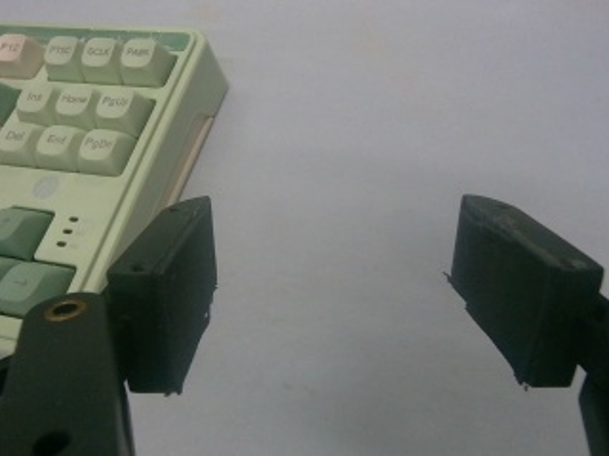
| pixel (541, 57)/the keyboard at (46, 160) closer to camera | keyboard at (46, 160) |
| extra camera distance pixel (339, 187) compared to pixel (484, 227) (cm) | 8.6 |
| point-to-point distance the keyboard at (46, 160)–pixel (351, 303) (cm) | 12.7 |
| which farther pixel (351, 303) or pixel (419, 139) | pixel (419, 139) |
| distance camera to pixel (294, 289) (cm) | 15.3 |
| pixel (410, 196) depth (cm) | 16.9 |
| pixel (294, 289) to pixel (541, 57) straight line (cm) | 16.7 |
